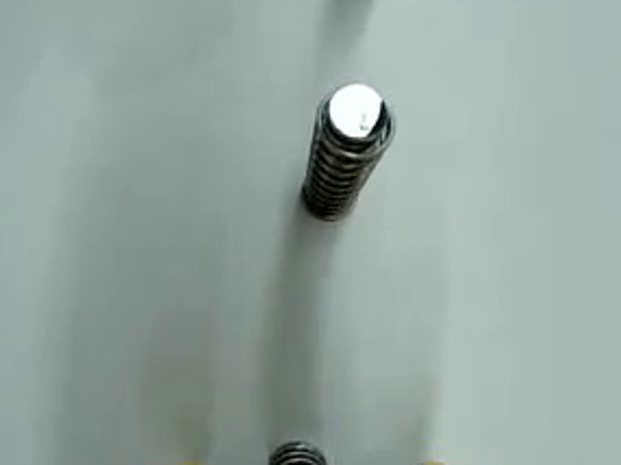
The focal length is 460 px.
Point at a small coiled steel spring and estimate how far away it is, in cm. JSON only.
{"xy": [352, 135], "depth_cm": 8.2}
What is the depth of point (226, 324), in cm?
13.1
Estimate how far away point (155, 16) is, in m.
0.144
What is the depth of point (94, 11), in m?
0.143
